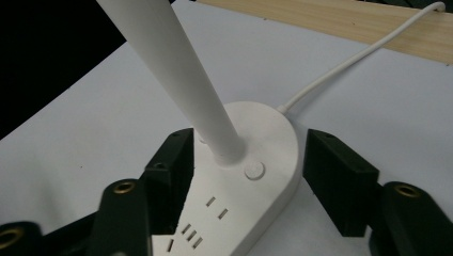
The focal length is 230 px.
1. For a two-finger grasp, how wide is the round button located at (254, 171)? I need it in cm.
1.4 cm
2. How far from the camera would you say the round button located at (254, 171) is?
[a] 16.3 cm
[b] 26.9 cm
[a]
